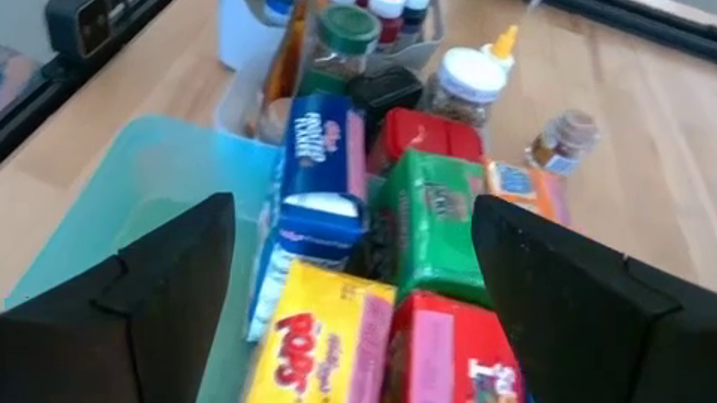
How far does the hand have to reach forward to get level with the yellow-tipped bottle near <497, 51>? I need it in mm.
275 millimetres.
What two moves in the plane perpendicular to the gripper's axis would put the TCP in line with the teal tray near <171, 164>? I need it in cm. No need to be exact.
Left by 10 centimetres, then down by 7 centimetres.
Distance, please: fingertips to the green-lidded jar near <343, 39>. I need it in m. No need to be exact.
0.23 metres.
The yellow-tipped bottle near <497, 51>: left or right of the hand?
Right.
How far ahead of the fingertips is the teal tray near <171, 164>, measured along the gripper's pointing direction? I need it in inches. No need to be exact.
7 inches.
